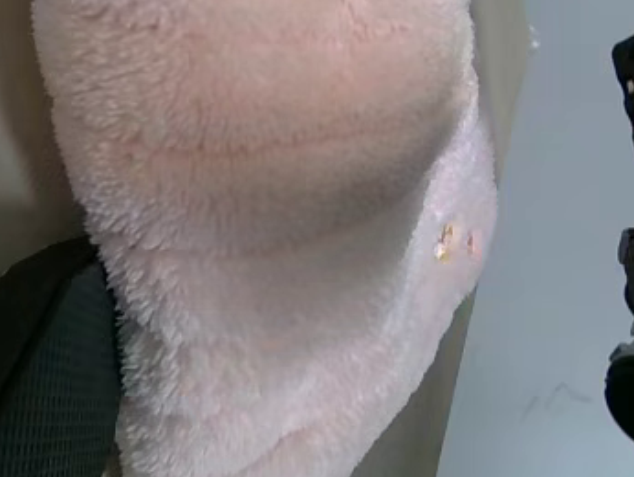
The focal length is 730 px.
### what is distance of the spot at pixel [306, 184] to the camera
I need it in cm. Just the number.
9.1

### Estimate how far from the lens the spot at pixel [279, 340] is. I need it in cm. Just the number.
10.1

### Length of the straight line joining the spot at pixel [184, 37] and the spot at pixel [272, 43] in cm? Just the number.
1.2

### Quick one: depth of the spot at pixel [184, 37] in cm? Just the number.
7.5

